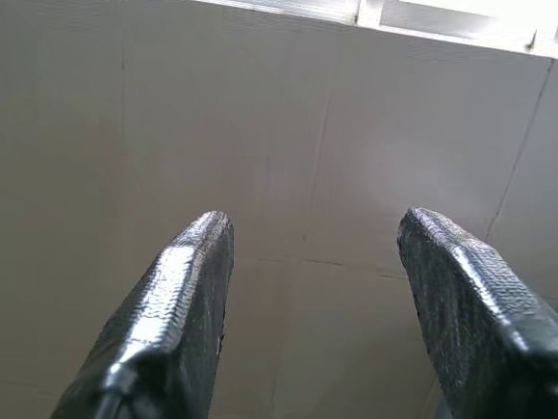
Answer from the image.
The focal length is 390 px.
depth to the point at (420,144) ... 371 mm
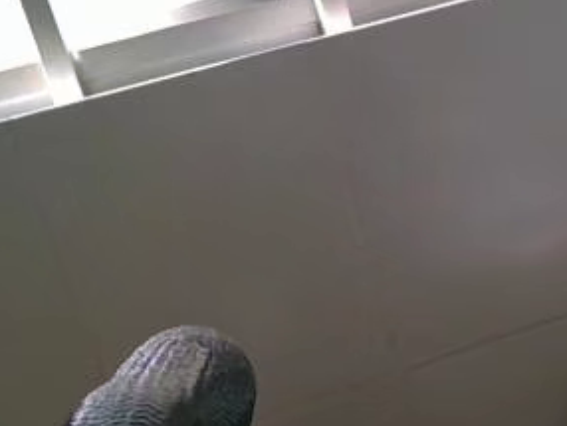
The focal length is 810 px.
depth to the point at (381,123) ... 559 mm
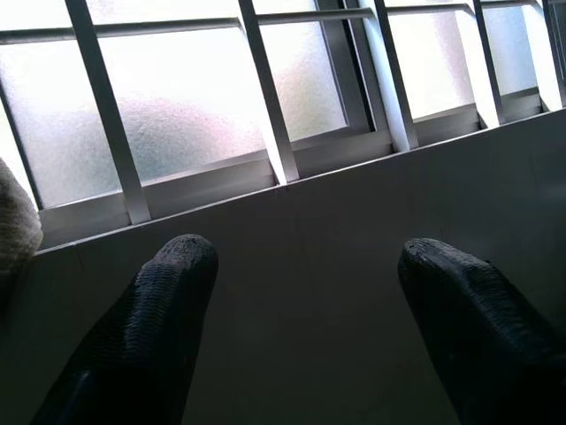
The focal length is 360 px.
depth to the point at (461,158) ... 464 mm
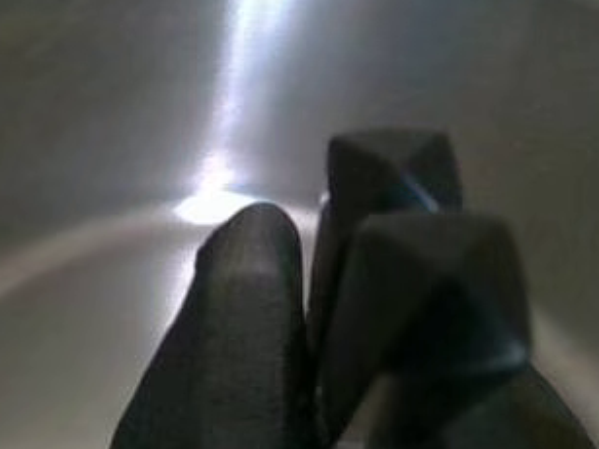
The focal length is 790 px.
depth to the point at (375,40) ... 331 mm
